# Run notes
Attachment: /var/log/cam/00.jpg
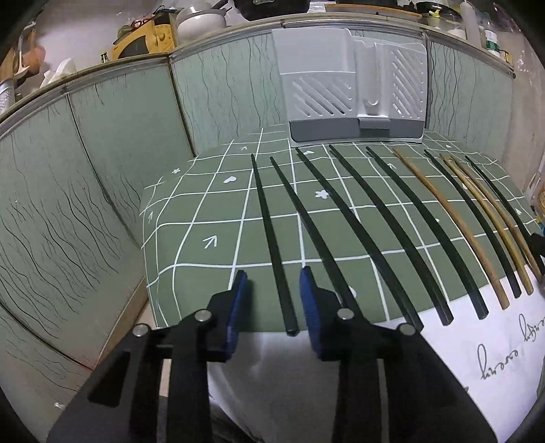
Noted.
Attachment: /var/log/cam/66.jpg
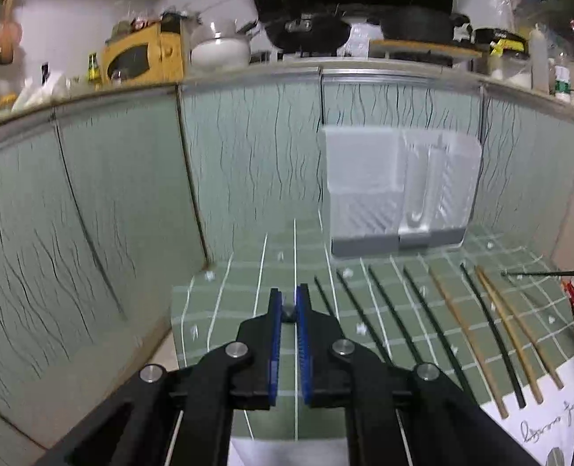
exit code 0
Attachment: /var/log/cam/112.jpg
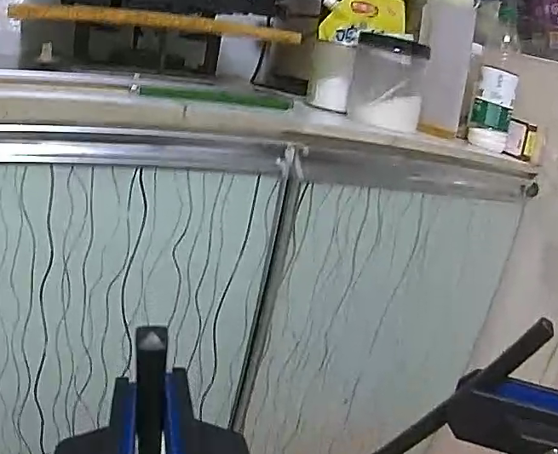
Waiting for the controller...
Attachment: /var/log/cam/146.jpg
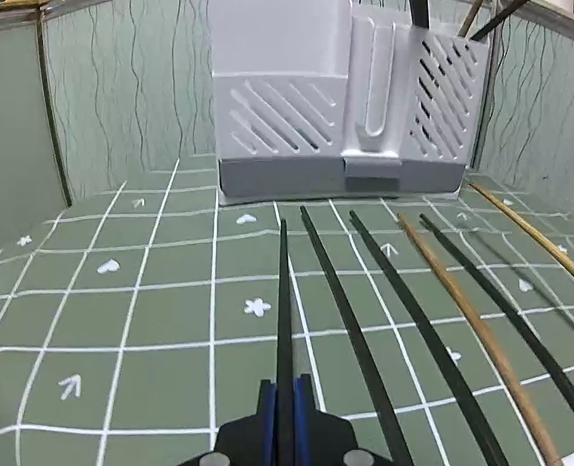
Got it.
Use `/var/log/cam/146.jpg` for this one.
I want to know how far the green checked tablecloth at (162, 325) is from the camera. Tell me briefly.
Its depth is about 7.3 in.

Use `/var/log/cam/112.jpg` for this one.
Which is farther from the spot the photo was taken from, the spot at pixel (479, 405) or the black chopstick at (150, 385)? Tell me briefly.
The farther one is the spot at pixel (479, 405).

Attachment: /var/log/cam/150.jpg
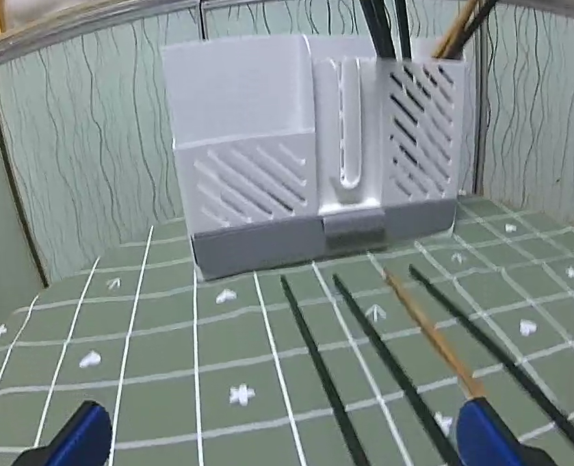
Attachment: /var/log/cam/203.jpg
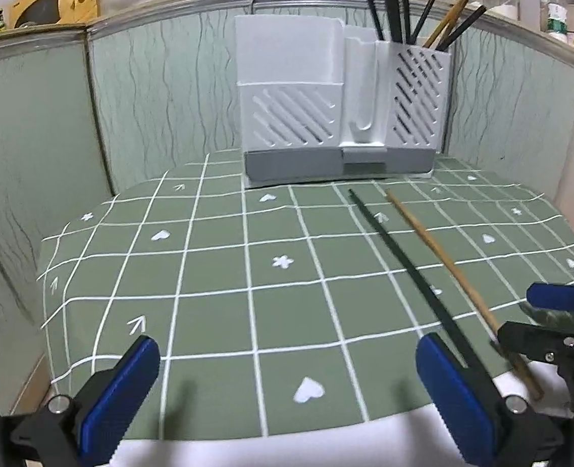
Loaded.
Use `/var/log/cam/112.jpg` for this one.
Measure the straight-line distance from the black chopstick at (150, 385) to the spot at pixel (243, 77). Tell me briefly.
Roughly 40.2 in.

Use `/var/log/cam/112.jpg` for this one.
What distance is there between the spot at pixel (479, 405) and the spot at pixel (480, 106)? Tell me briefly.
~26.9 in

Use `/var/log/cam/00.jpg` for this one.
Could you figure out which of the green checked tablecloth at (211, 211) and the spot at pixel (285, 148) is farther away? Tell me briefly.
The spot at pixel (285, 148) is further.

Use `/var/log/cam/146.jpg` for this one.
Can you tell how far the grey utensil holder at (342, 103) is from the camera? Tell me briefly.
Its depth is about 11.1 in.

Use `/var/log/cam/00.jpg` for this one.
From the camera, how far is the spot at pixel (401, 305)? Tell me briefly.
It's 4.0 in away.

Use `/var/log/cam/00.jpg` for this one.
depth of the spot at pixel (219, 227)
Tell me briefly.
About 6.9 in from the camera.

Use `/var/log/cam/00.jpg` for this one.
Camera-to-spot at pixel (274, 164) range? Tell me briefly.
Around 9.9 in.

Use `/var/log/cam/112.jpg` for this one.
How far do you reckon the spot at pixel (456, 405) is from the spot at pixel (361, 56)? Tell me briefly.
It comes to 22.9 in.

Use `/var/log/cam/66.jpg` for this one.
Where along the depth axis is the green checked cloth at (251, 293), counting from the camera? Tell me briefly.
It's 13.5 in away.

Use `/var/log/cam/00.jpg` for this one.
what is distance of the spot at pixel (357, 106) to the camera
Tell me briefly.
Approximately 9.8 in.

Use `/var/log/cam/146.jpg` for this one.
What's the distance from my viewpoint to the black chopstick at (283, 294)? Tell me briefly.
8.1 in from the camera.

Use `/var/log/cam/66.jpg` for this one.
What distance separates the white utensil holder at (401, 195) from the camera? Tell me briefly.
It's 13.6 in away.

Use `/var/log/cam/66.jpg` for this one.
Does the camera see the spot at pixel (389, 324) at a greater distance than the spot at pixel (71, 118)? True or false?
False

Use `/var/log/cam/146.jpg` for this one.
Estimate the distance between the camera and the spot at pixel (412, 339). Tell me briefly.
Estimated at 7.1 in.

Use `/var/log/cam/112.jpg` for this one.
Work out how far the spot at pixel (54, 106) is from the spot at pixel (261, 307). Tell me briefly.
I get 12.8 in.

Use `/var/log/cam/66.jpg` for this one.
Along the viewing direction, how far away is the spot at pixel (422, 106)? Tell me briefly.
The spot at pixel (422, 106) sits about 23.2 in away.

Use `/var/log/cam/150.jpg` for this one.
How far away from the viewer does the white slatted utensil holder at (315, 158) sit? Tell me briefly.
The depth is 12.3 in.

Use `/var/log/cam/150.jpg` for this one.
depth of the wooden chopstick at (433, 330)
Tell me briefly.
9.9 in from the camera.

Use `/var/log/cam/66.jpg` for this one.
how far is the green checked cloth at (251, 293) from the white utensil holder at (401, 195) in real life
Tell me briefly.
Approximately 9.4 in.

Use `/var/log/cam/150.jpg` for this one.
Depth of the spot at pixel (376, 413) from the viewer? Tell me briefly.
Depth: 7.8 in.

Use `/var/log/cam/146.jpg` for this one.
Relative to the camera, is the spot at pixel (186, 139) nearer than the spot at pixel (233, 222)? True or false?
False

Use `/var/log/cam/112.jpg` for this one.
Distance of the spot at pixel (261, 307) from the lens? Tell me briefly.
It's roughly 24.2 in from the lens.

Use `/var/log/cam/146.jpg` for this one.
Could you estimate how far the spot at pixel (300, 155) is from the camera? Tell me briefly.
Estimated at 11.7 in.

